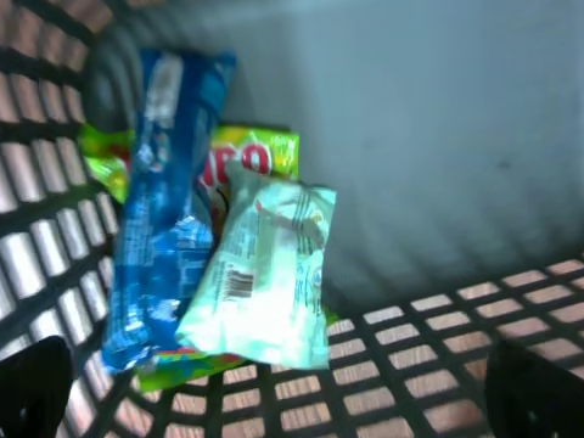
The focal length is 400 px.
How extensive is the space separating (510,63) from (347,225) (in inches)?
6.36

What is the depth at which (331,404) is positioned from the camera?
22.0 cm

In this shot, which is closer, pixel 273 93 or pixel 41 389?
pixel 41 389

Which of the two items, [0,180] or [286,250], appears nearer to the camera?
[0,180]

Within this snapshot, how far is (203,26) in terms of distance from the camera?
9.81 inches

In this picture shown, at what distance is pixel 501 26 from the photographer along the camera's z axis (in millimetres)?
278

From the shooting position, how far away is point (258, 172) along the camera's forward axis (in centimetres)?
25.7

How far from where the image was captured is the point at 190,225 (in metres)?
0.205

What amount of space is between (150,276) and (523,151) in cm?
27.5

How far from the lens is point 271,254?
0.213 m

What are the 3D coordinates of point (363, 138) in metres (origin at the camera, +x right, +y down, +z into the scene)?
(0.050, -0.057, 0.280)

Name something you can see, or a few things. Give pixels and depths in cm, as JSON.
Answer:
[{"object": "pale green pkt", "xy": [260, 275], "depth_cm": 20.5}, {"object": "blue pkt", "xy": [156, 208], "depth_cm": 20.3}, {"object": "yellow-green pkt", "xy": [248, 151], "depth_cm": 25.7}]

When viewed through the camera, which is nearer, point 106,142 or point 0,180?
point 0,180

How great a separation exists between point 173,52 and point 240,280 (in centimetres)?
15.6

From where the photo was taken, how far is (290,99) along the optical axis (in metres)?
0.267

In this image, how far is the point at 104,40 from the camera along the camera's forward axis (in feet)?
0.786

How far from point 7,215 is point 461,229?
0.287 m

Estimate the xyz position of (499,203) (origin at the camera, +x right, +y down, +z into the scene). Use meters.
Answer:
(0.156, -0.012, 0.305)
